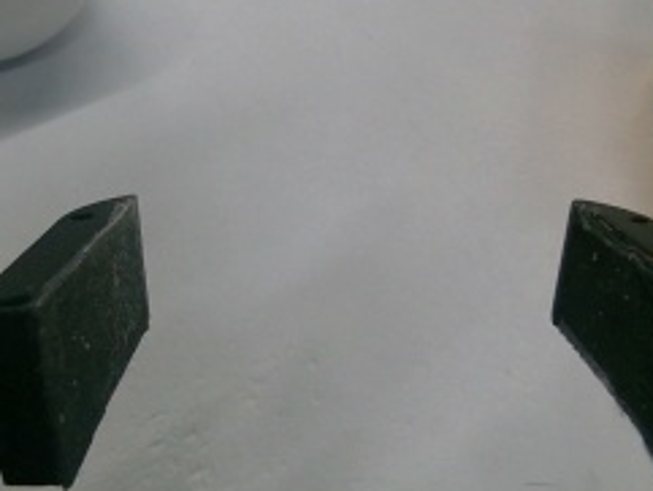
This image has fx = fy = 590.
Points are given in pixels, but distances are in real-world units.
(1) distance from pixel (247, 397) to pixel (478, 71)?
Solution: About 15.5 cm
(2) How far away does pixel (136, 486) sit from the point where this was shot?
Solution: About 13.9 cm
(3) Camera-to-pixel (109, 280) range?
Solution: About 9.3 cm
